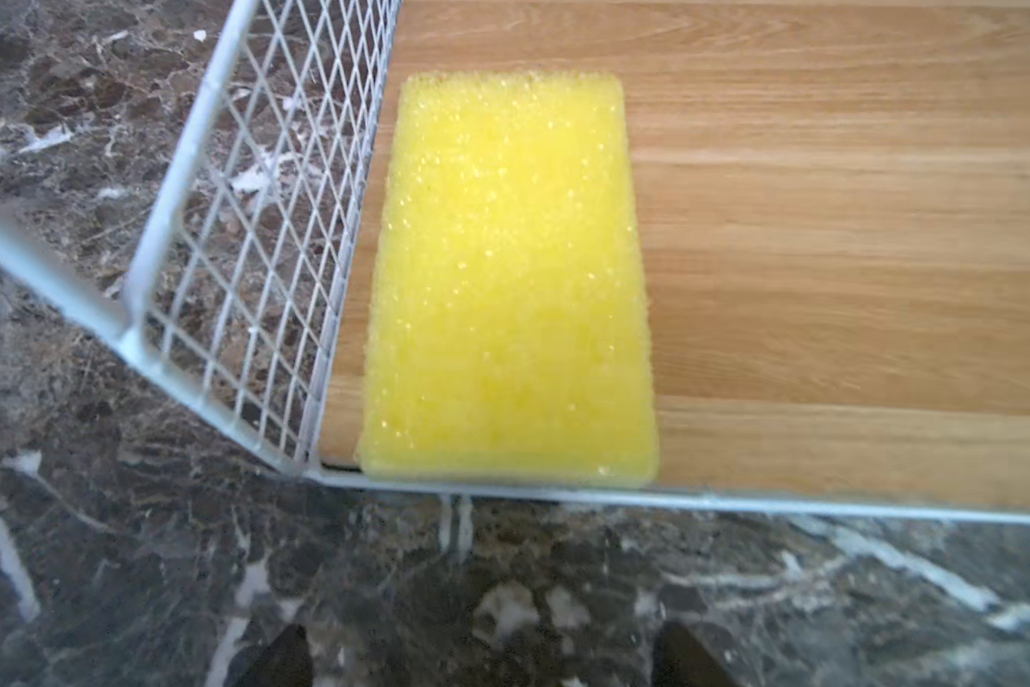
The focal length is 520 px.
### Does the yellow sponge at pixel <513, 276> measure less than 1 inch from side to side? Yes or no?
No

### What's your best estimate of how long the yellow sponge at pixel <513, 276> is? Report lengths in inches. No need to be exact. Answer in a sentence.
The longest measurement of the yellow sponge at pixel <513, 276> is around 5 inches.

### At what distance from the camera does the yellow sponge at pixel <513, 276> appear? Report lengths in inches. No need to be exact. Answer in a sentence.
From the viewpoint of this photo, the yellow sponge at pixel <513, 276> is 5 inches away.

